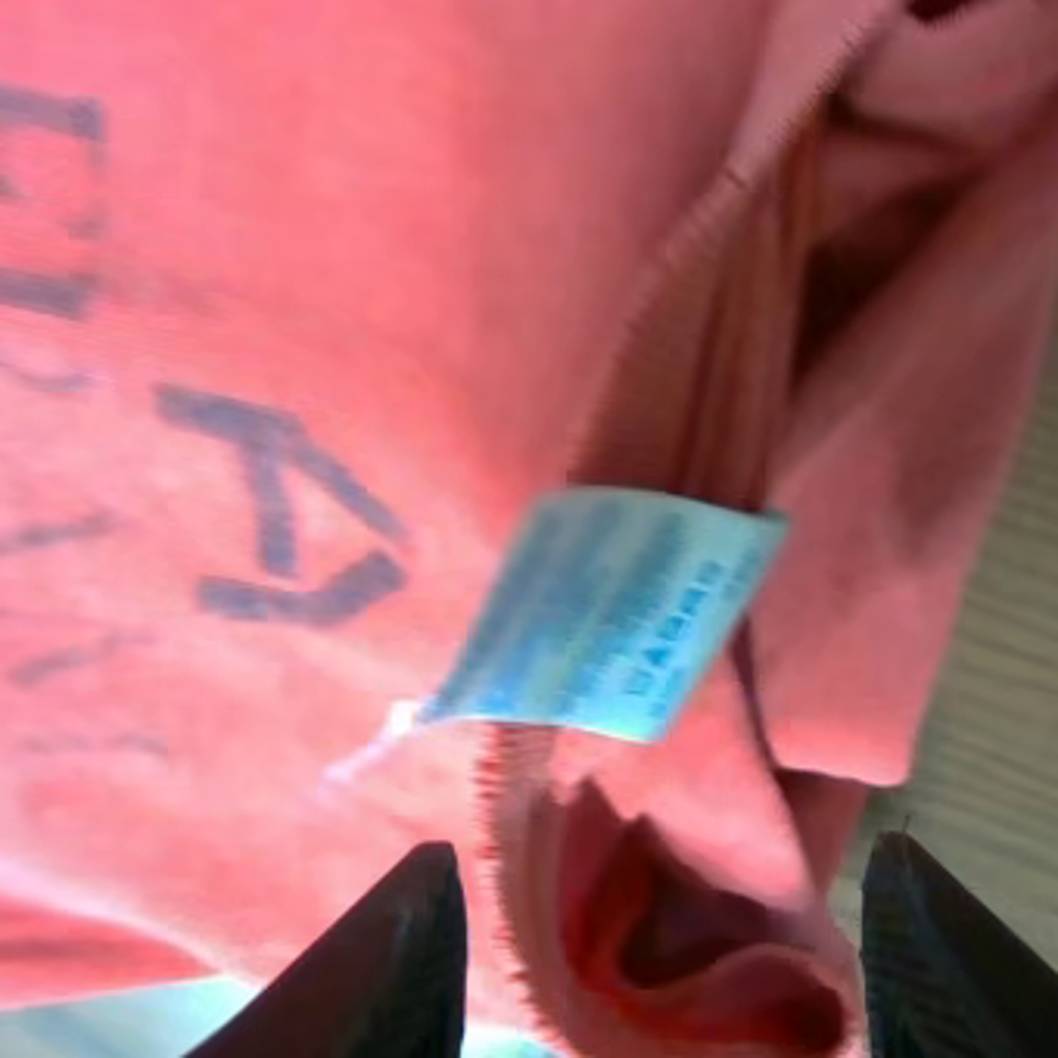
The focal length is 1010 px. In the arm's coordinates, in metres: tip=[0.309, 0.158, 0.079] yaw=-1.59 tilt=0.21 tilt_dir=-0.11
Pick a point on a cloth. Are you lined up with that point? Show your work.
Cloth: at (185, 287)
Going straight down, the gripper lands at: (651, 748)
Gap right in the image: about -0.051 m
Gap up in the image: about 0.058 m
Image right, in the arm's axes = (cos(yaw), sin(yaw)) = (cos(-1.59), sin(-1.59)) = (-0.019, -1.000)
Image up, in the arm's axes = (-sin(yaw), cos(yaw)) = (1.000, -0.019)
Move = gap right * image right + gap up * image up = -0.051 * (-0.019, -1.000) + 0.058 * (1.000, -0.019) = (0.059, 0.050) m
Goal = tip + move = (0.309, 0.158) + (0.059, 0.050) = (0.368, 0.208) m
Length of the move = sqrt(0.059^2 + 0.050^2) = 0.077 m
Lined up (within 0.02 m)? 0.077 >= 0.02, so no
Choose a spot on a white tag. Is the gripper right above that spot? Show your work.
White tag: at (620, 676)
Going straight down, the gripper lands at: (651, 748)
Gap right in the image: about -0.004 m
Gap up in the image: about 0.016 m
Image right, in the arm's axes = (cos(yaw), sin(yaw)) = (cos(-1.59), sin(-1.59)) = (-0.019, -1.000)
Image up, in the arm's axes = (-sin(yaw), cos(yaw)) = (1.000, -0.019)
Move = gap right * image right + gap up * image up = -0.004 * (-0.019, -1.000) + 0.016 * (1.000, -0.019) = (0.016, 0.004) m
Goal = tip + move = (0.309, 0.158) + (0.016, 0.004) = (0.325, 0.162) m
Length of the move = sqrt(0.016^2 + 0.004^2) = 0.016 m
Lined up (within 0.02 m)? 0.016 < 0.02, so yes
